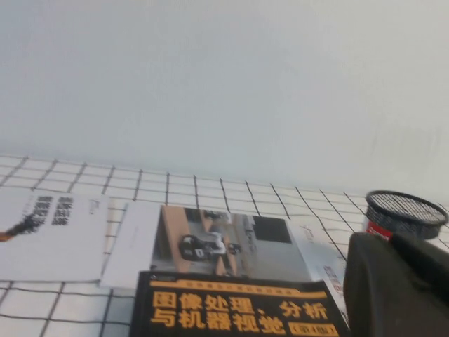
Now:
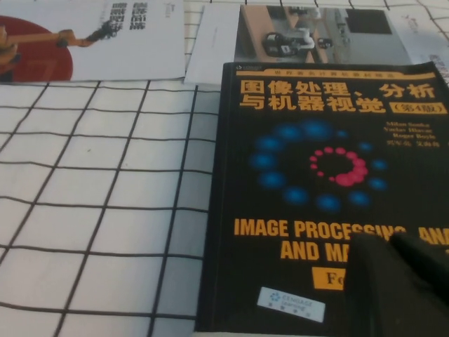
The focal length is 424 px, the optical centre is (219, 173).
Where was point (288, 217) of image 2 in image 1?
out of view
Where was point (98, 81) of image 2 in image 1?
[10, 282]
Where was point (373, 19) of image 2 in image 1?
[276, 227]
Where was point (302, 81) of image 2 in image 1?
[210, 295]
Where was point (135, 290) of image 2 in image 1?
out of view
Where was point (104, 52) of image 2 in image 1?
[22, 248]
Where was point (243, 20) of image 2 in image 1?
[163, 220]
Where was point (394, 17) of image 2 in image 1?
[293, 226]
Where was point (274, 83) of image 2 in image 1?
[185, 296]
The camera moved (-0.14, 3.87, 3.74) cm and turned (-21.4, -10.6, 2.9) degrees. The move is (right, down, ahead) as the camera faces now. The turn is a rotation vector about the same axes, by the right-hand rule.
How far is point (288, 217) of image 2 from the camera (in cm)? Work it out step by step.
Same point in image 1: out of view, so can't triangulate
Depth ≈ 24.8 cm
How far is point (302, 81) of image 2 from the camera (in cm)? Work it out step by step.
Same point in image 1: (210, 295)
Lens distortion: small
Corrected for the turn = (210, 295) rotated by (21.4, 10.6, -2.9) degrees = (291, 132)
Parallax in y = 132 - 81 = 51 px
Pixels from centre = 132 - 173 = -41 px
Depth = (focal length · move down - pixels from centre · move ahead) / parallax = (424 · 3.87 - (-41) · 3.74) / 51 = (1640.88 - (-153.34)) / 51 = 1794.22 / 51 = 35.2 cm
